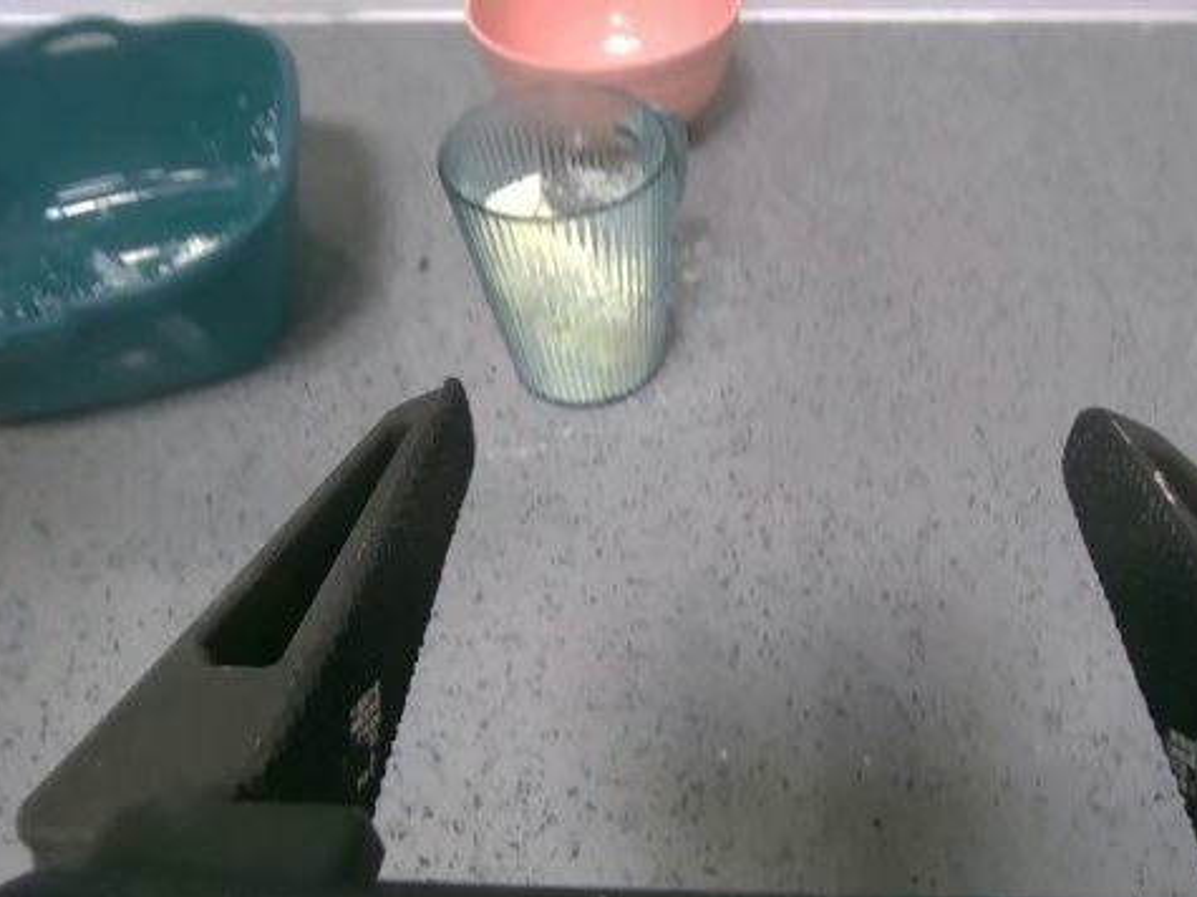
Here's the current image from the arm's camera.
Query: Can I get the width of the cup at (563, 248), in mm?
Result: ~77 mm
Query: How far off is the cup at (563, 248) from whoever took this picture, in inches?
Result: ~11.4 in
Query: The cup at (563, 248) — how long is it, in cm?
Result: ~12.7 cm
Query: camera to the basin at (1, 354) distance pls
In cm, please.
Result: ~29.5 cm
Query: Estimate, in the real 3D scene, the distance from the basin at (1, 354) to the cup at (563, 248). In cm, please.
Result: ~20.9 cm
